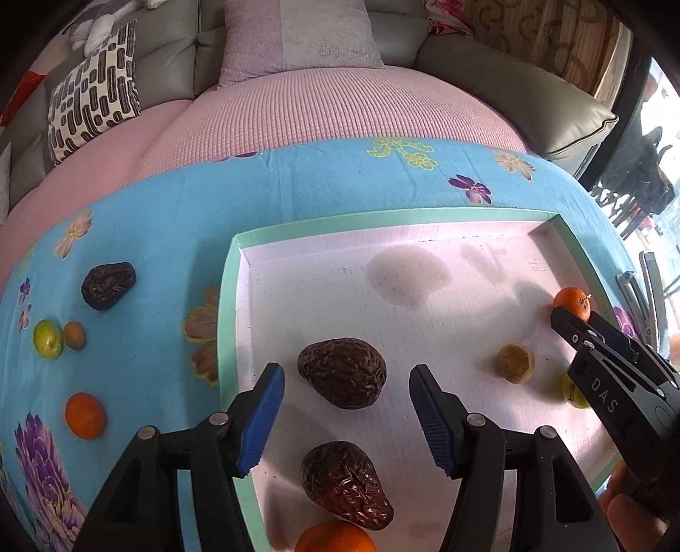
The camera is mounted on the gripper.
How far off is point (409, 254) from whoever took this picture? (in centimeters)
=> Roughly 18.1 cm.
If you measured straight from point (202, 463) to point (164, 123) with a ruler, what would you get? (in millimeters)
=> Roughly 726 mm.
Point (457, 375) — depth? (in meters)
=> Roughly 0.141 m.
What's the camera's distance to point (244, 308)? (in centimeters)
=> Roughly 15.3 cm.
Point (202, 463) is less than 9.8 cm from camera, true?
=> Yes.
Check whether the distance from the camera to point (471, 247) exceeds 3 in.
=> Yes.
